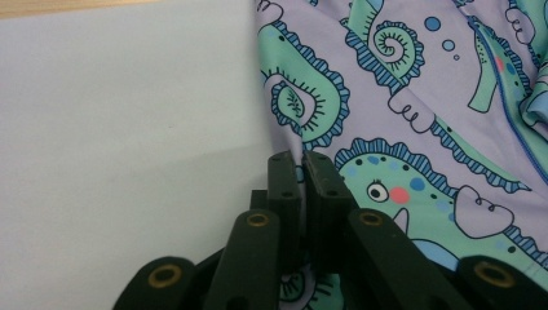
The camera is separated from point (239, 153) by 11 centimetres.
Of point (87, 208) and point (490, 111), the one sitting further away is point (490, 111).
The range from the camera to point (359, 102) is 11 centimetres.
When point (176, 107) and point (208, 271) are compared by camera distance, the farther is point (176, 107).
